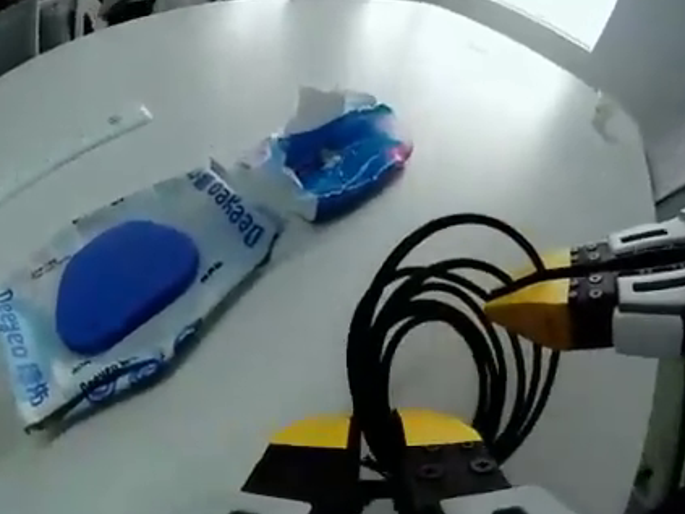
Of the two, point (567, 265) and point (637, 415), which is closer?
point (567, 265)

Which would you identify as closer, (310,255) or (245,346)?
(245,346)

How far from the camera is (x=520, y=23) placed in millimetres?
1387

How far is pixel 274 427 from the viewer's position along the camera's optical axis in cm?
16.6

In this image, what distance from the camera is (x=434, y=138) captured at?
0.342m

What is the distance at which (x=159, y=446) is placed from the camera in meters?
0.149

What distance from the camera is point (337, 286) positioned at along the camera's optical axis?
22.2 cm

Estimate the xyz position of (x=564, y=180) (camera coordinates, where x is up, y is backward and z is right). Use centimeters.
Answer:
(9.0, -33.6, 25.9)

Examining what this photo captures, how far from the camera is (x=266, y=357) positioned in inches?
7.46

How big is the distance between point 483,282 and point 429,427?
16.6 cm

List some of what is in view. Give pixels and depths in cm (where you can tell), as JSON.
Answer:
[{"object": "black coiled cable", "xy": [433, 323]}, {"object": "white round table", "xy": [473, 112], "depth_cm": 39.8}, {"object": "blue oval lid", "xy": [125, 291], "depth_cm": 18.8}, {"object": "clear ruler", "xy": [51, 164]}, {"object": "blue tissue packet", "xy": [340, 153], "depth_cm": 28.0}]

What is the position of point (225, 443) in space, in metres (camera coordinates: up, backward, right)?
(-0.098, -0.157, -0.066)

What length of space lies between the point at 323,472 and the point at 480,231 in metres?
0.241

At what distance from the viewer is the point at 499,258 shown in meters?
0.251

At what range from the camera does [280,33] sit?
1.674ft

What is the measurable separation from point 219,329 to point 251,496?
0.149 metres

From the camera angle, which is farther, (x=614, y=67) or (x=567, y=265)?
(x=614, y=67)

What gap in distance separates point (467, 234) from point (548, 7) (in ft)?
6.398
